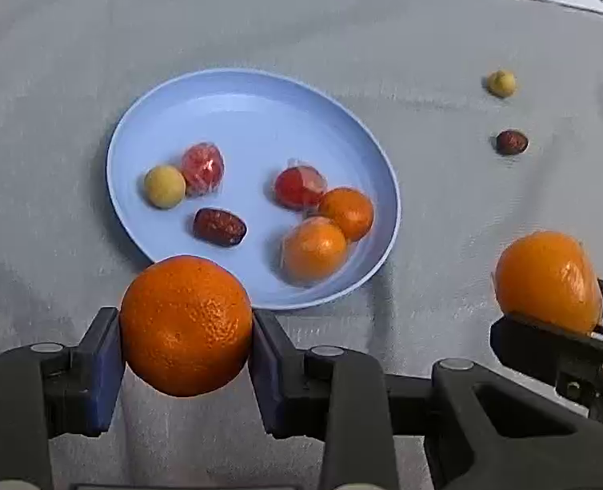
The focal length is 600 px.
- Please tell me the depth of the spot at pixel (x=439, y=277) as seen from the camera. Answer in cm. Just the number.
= 40.3
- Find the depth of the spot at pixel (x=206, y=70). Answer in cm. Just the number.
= 41.7
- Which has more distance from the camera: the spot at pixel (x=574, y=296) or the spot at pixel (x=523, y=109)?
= spot at pixel (x=523, y=109)
